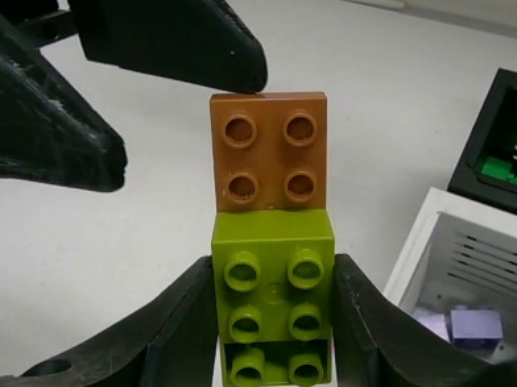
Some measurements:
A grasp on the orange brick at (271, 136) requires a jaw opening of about 3.0 centimetres.
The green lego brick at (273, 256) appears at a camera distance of 13.4 centimetres.
